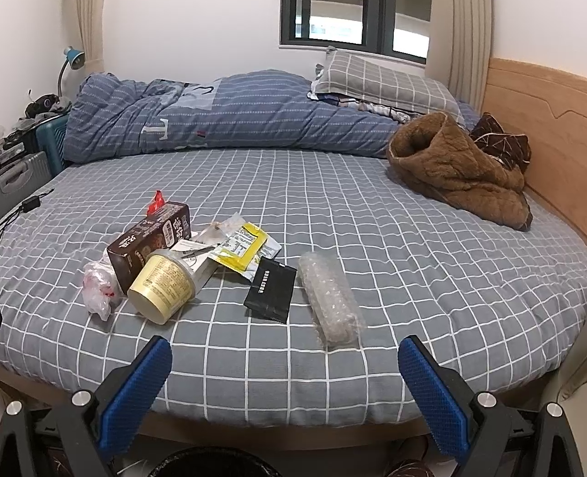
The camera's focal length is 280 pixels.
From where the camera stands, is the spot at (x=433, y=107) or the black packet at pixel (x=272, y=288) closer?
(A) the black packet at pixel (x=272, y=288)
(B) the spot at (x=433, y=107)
(A) the black packet at pixel (x=272, y=288)
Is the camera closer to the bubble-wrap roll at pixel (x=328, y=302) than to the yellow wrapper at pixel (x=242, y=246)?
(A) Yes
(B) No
(A) Yes
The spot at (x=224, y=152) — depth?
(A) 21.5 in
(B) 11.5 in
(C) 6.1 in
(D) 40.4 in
(D) 40.4 in
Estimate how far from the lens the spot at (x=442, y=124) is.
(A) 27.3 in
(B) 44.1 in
(A) 27.3 in
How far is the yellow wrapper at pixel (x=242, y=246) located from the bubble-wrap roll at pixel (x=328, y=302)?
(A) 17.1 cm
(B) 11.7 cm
(A) 17.1 cm
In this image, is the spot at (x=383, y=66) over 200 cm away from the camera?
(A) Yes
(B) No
(B) No
